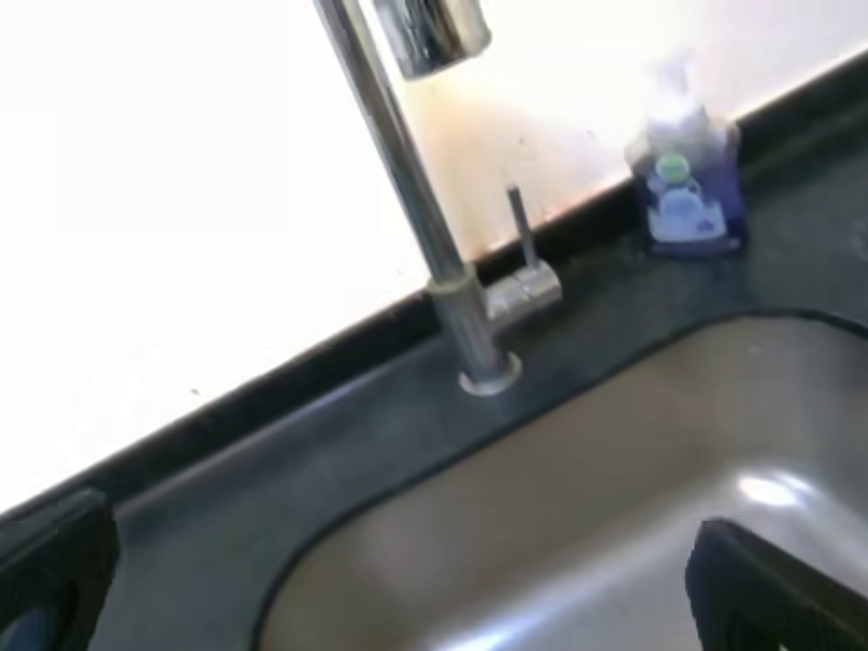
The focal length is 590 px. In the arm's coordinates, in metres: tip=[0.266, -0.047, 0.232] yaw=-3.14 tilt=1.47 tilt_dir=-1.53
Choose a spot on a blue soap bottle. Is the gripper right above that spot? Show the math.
Blue soap bottle: pixel (682, 181)
Spot straight below the gripper: below the picture
Offset right in the picture ~ 0.101 m
Offset up in the picture ~ 0.268 m
Picture right, in the arm's axes = (cos(yaw), sin(yaw)) = (cos(-3.14), sin(-3.14)) = (-1.000, -0.002)
Picture up, in the arm's axes = (-sin(yaw), cos(yaw)) = (0.002, -1.000)
Move = offset right * picture right + offset up * picture up = 0.101 * (-1.000, -0.002) + 0.268 * (0.002, -1.000) = (-0.100, -0.268) m
New position = tip + move = (0.266, -0.047) + (-0.100, -0.268) = (0.166, -0.315) m
Distance to move = sqrt((-0.100)**2 + (-0.268)**2) = 0.286 m
Lined up (within 0.02 m)? 0.286 >= 0.02, so no
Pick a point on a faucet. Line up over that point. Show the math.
Faucet: pixel (405, 163)
Spot straight below the gripper: below the picture
Offset right in the picture ~ -0.030 m
Offset up in the picture ~ 0.221 m
Picture right, in the arm's axes = (cos(yaw), sin(yaw)) = (cos(-3.14), sin(-3.14)) = (-1.000, -0.002)
Picture up, in the arm's axes = (-sin(yaw), cos(yaw)) = (0.002, -1.000)
Move = offset right * picture right + offset up * picture up = -0.030 * (-1.000, -0.002) + 0.221 * (0.002, -1.000) = (0.030, -0.221) m
New position = tip + move = (0.266, -0.047) + (0.030, -0.221) = (0.296, -0.268) m
Distance to move = sqrt(0.030**2 + (-0.221)**2) = 0.223 m
Lined up before the move (within 0.02 m)? 0.223 >= 0.02, so no
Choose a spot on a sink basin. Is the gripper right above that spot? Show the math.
Sink basin: pixel (642, 489)
Spot straight below the gripper: below the picture
Offset right in the picture ~ 0.031 m
Offset up in the picture ~ 0.155 m
Picture right, in the arm's axes = (cos(yaw), sin(yaw)) = (cos(-3.14), sin(-3.14)) = (-1.000, -0.002)
Picture up, in the arm's axes = (-sin(yaw), cos(yaw)) = (0.002, -1.000)
Move = offset right * picture right + offset up * picture up = 0.031 * (-1.000, -0.002) + 0.155 * (0.002, -1.000) = (-0.031, -0.155) m
New position = tip + move = (0.266, -0.047) + (-0.031, -0.155) = (0.235, -0.202) m
Distance to move = sqrt((-0.031)**2 + (-0.155)**2) = 0.158 m
Lined up (within 0.02 m)? 0.158 >= 0.02, so no
